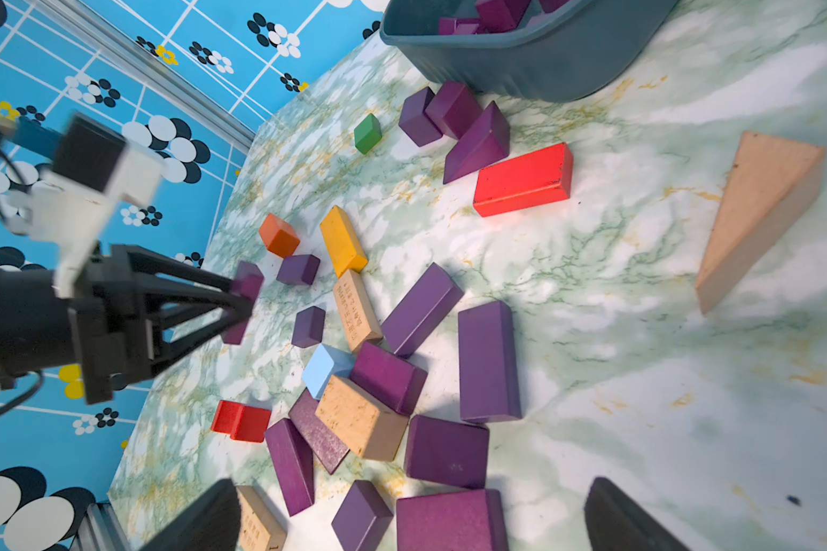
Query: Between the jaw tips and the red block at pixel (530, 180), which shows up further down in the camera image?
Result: The jaw tips.
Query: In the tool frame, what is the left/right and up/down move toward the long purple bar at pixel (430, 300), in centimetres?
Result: Right: 1.7 cm and down: 2.1 cm.
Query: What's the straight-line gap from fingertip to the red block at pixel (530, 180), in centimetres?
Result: 18.6 cm.
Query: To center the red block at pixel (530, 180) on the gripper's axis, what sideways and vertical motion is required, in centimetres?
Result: Right: 7.6 cm and up: 4.9 cm.
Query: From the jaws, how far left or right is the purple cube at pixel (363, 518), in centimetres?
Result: Left: 2.4 cm.
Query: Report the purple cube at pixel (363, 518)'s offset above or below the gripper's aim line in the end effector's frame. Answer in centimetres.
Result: Down: 11.3 cm.
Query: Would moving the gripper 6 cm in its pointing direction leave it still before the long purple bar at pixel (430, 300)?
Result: Yes.
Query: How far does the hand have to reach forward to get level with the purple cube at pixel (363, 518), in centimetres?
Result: 6.9 cm.
